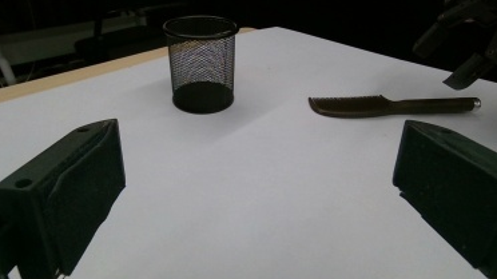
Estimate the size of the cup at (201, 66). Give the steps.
Physical size ~ 12.6 cm
Endpoints: (201, 15), (201, 112)
Apparent size = 112 - 15 = 97 px
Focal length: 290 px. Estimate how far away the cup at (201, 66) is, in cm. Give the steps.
Distance = focal length * physical size / apparent size = 290 * 12.6 / 97 = 37.7 cm
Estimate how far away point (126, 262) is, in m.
0.202
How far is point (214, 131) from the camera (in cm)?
33.7
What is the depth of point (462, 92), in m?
0.444
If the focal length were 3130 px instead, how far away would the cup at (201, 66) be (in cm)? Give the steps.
Distance = focal length * physical size / apparent size = 3130 * 12.6 / 97 = 406.6 cm
